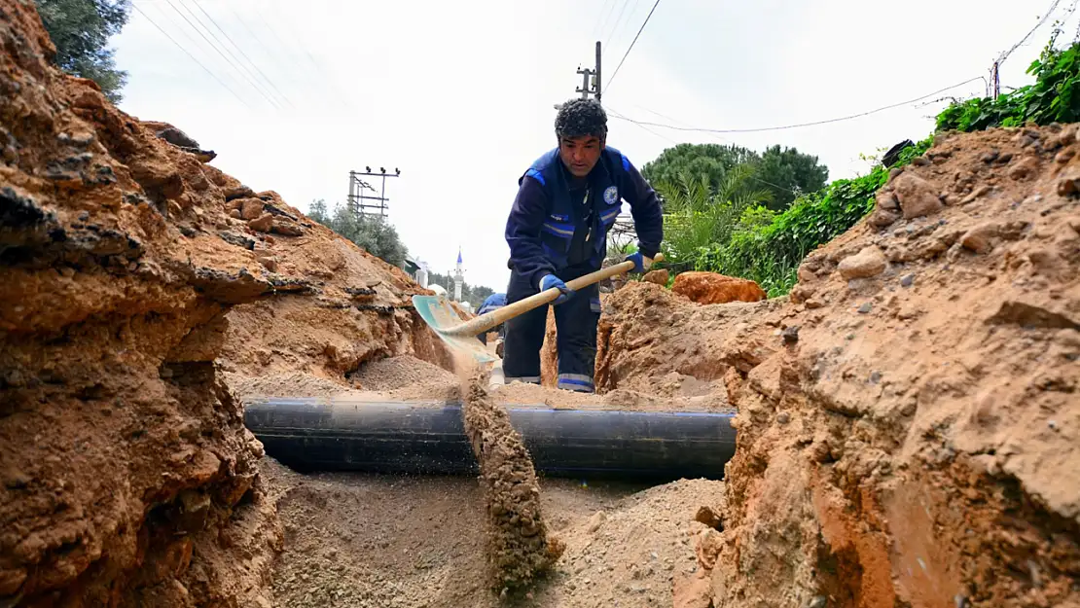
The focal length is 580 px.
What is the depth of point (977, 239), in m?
0.980
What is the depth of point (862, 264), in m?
1.212
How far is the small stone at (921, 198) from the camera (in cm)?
123.1
